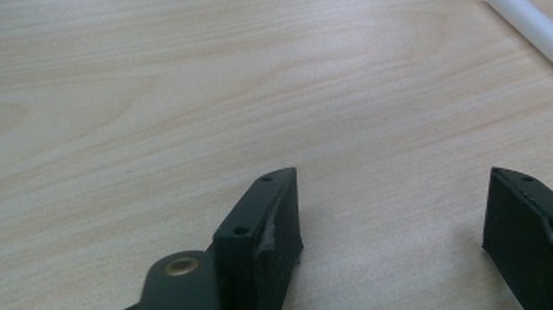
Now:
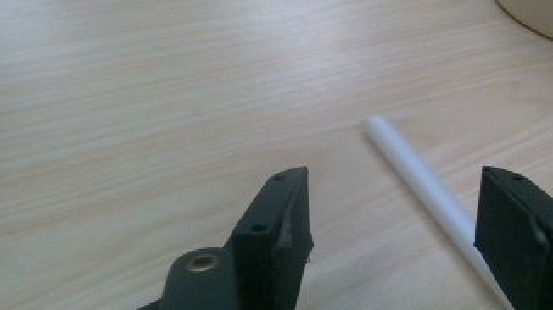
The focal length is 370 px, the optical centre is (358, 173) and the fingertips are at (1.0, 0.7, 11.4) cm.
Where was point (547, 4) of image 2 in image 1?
out of view
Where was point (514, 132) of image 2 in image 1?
out of view
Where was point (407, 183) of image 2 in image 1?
[534, 45]
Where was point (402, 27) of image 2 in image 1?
out of view
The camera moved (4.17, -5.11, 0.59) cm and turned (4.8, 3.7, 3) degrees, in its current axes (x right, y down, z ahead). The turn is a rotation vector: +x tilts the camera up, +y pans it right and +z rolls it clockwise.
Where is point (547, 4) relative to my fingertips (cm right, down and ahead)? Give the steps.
In image 1: out of view, so can't triangulate
Depth by eye ≈ 23.2 cm
Right of the camera ≈ 12.0 cm
Down from the camera ≈ -10.7 cm
Offset = (right, down, depth) − fingertips = (12.0, -10.7, 23.2) − (1.0, 0.7, 11.4) = (11.0, -11.4, 11.8) cm
Between the fingers? no
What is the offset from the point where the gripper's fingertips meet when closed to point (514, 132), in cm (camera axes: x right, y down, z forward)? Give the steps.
In image 1: out of view, so can't triangulate
Depth by eye ≈ 19.2 cm
Right of the camera = (x − centre x) × depth / focal length = (514 − 358) × 19.2 / 370 = 8.1 cm
Down from the camera = (y − centre y) × depth / focal length = (132 − 173) × 19.2 / 370 = -2.1 cm
Offset = (right, down, depth) − fingertips = (8.1, -2.1, 19.2) − (1.0, 0.7, 11.4) = (7.1, -2.8, 7.8) cm
Between the fingers? no
